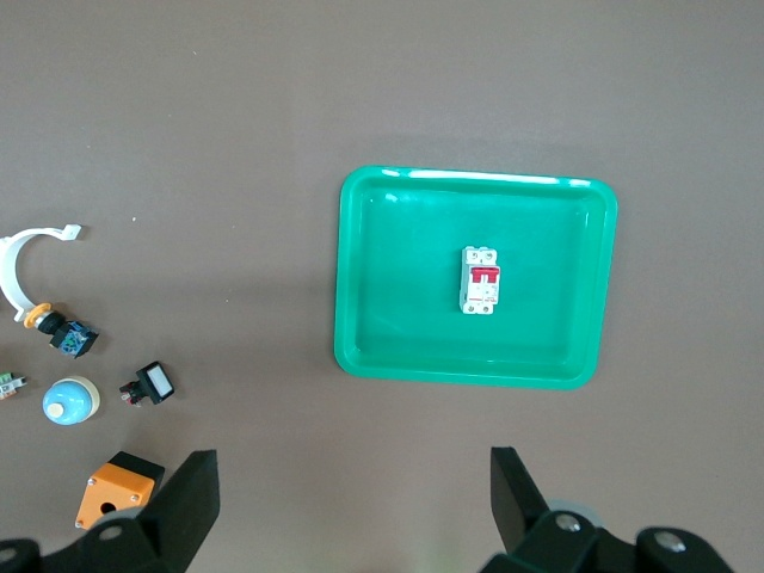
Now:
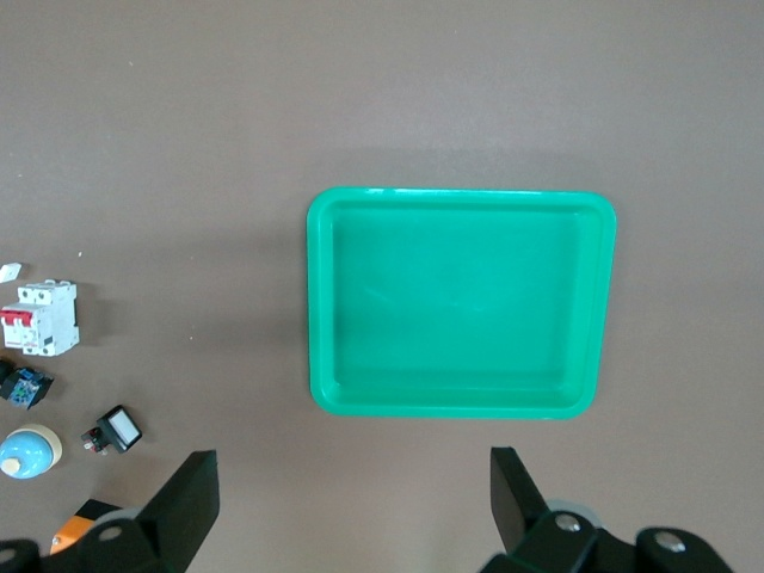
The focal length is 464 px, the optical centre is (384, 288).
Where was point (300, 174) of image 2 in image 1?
[336, 155]
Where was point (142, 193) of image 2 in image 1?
[194, 166]
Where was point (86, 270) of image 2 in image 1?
[138, 234]
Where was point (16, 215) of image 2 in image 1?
[81, 181]
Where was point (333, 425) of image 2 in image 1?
[352, 389]
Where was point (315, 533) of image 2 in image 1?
[329, 494]
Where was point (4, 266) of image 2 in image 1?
[67, 226]
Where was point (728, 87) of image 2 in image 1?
[718, 93]
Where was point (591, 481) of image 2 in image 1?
[591, 455]
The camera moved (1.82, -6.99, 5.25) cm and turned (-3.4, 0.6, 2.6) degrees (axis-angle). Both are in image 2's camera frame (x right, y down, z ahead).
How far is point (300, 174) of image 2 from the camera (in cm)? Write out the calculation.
In image 1: (336, 155)
Lens distortion: small
Without the rotation = (336, 155) rotated by (3.4, -0.6, -2.6) degrees = (323, 127)
Disparity in y = 127 − 174 = -47 px
Pixels from centre = 127 − 288 = -161 px
Depth = (focal length × move down − pixels from centre × move ahead) ÷ disparity = (464 × (-6.99) − (-161) × 5.25) ÷ (-47) = (-3243.36 − (-845.25)) ÷ (-47) = -2398.11 ÷ (-47) = 51.0 cm
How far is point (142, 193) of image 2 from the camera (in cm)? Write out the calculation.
In image 1: (194, 166)
Lens distortion: small
Without the rotation = (194, 166) rotated by (3.4, -0.6, -2.6) degrees = (179, 145)
Disparity in y = 145 − 193 = -48 px
Pixels from centre = 145 − 288 = -143 px
Depth = (focal length × move down − pixels from centre × move ahead) ÷ disparity = (464 × (-6.99) − (-143) × 5.25) ÷ (-48) = (-3243.36 − (-750.75)) ÷ (-48) = -2492.61 ÷ (-48) = 51.9 cm
